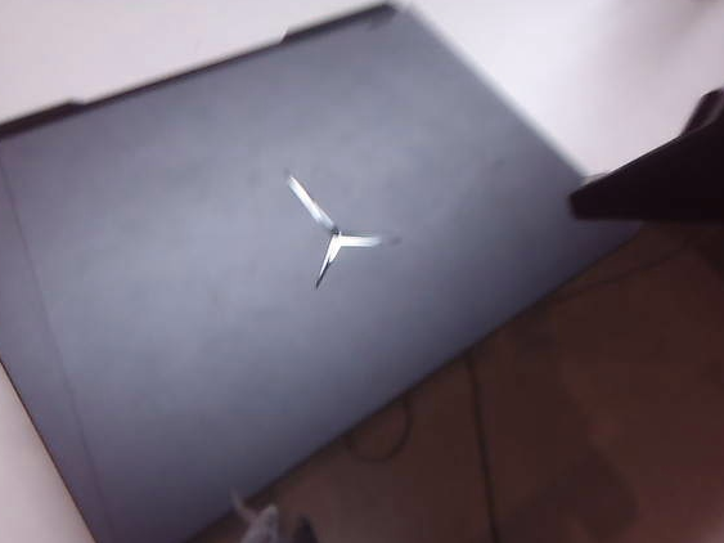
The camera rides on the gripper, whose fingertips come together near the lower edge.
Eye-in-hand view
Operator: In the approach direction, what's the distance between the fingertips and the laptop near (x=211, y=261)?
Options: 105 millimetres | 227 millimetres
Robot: 227 millimetres
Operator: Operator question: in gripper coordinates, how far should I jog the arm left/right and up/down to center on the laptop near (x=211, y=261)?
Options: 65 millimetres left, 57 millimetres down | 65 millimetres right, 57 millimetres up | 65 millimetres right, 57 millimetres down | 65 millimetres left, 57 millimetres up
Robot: 65 millimetres left, 57 millimetres down
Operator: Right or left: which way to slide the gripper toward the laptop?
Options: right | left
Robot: left
